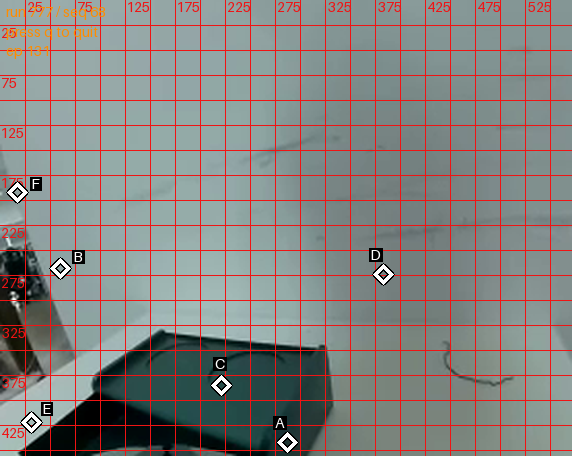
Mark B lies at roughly 83.3 cm from the camera.
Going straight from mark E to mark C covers 33.4 cm.
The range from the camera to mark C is 28.2 cm.
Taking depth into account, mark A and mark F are 116.4 cm apart.
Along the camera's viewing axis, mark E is 29.7 cm out.
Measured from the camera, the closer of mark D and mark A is mark A.
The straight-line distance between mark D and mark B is 93.9 cm.
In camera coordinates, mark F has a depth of 84.0 cm.
